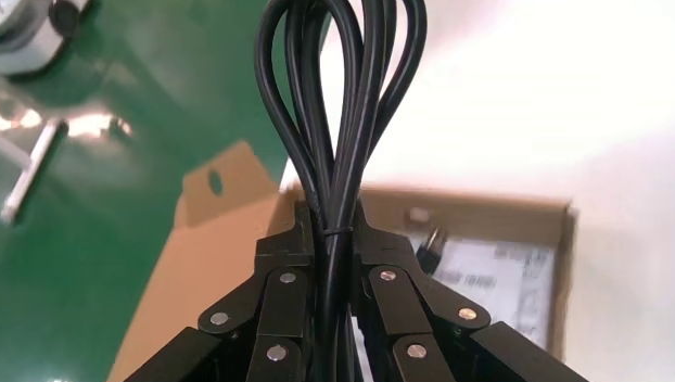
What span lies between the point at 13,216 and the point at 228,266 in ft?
5.58

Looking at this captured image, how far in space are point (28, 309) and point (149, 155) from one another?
2.092 ft

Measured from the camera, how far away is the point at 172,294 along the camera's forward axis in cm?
41.9

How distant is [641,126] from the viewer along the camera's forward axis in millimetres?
332

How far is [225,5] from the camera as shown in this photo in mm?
1984

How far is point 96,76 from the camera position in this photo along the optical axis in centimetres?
196.0

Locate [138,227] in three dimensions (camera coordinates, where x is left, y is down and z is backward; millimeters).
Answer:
(645, 117, -1476)

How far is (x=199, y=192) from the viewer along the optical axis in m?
0.43

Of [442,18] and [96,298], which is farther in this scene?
[96,298]

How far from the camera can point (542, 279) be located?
298 millimetres

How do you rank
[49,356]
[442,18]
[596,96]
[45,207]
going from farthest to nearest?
[45,207], [49,356], [442,18], [596,96]

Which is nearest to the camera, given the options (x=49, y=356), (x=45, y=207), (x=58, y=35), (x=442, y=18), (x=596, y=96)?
(x=596, y=96)

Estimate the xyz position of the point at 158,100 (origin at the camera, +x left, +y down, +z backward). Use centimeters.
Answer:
(68.6, -34.8, -177.6)

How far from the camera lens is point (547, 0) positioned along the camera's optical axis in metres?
0.42

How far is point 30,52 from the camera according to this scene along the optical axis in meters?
2.02

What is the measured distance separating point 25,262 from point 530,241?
1.71 meters

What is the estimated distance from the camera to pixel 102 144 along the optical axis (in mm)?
1729

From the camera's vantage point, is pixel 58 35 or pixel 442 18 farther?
pixel 58 35

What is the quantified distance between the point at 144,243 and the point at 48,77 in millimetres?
1159

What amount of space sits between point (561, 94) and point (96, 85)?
6.560 ft

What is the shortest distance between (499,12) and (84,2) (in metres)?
2.45

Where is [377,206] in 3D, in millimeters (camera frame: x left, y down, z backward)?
(-27, 11, -338)

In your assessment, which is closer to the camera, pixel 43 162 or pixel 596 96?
pixel 596 96
